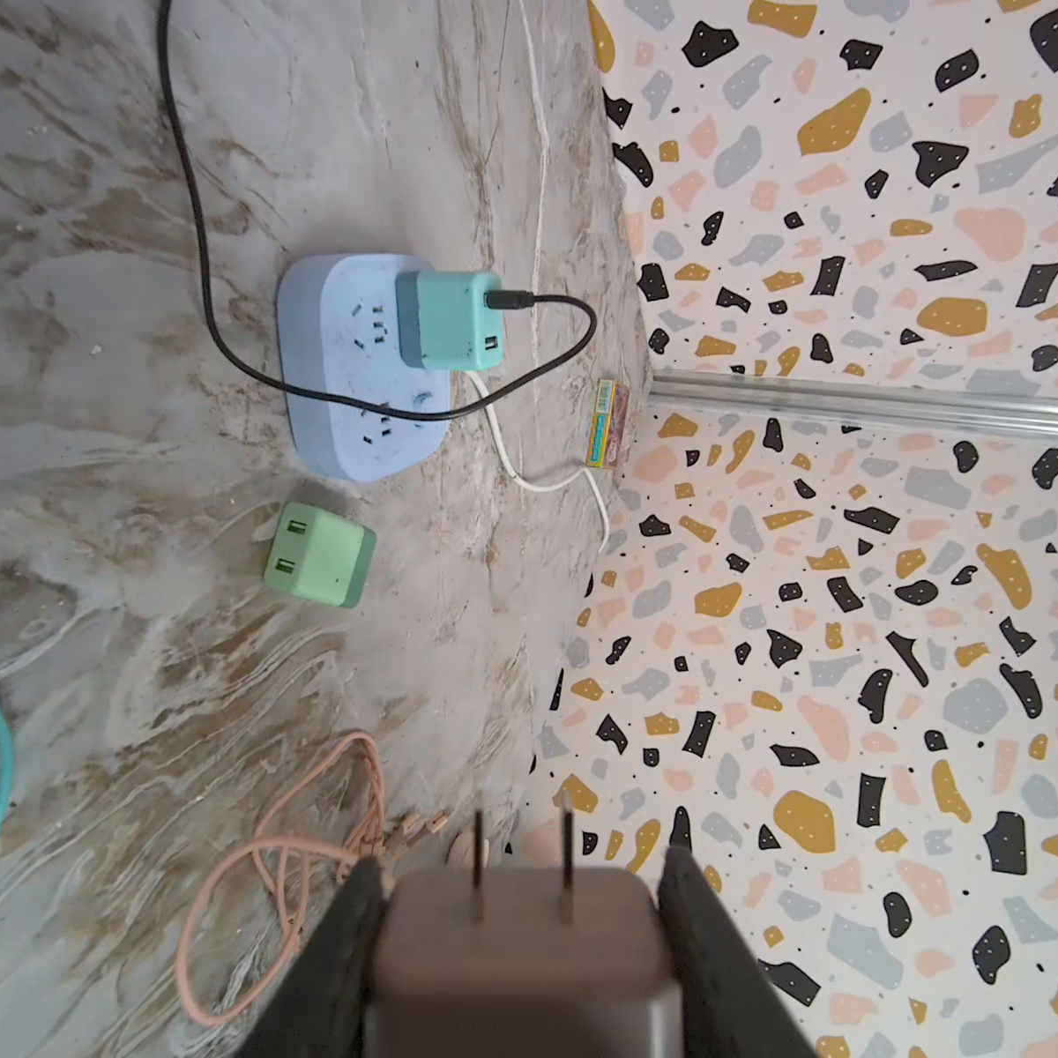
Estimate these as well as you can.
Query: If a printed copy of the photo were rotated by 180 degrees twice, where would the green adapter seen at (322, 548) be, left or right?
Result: left
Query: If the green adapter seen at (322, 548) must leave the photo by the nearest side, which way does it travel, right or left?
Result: left
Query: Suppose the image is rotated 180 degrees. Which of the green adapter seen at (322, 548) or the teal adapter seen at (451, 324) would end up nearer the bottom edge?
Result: the teal adapter
